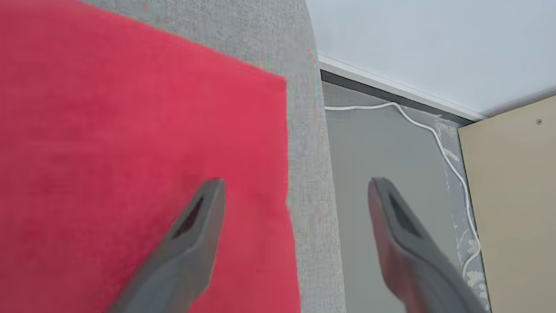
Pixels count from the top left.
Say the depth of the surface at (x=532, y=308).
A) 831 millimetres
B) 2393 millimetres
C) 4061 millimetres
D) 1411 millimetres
A
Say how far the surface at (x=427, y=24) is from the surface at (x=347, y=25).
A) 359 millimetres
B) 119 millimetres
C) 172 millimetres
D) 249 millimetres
B
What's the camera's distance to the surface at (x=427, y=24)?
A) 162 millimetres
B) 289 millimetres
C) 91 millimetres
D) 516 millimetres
D
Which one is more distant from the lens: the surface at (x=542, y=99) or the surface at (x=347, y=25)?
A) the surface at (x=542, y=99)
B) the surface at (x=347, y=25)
A
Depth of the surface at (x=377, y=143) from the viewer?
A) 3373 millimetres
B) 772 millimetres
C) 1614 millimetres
B
